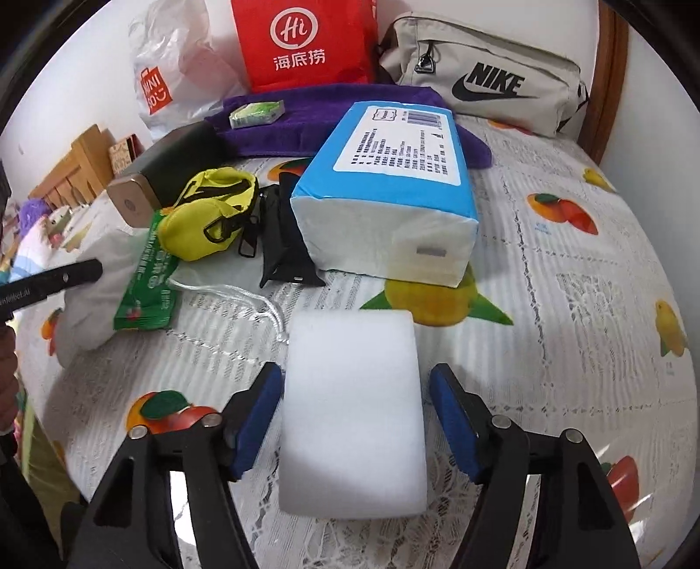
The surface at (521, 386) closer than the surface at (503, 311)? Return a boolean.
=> True
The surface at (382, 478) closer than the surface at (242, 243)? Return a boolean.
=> True
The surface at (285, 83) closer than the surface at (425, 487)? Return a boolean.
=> False
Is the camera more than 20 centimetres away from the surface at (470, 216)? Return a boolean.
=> False
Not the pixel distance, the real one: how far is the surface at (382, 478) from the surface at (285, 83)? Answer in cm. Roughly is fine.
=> ~54 centimetres
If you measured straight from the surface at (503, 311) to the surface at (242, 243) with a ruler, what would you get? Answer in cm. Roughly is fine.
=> Just about 17 centimetres.
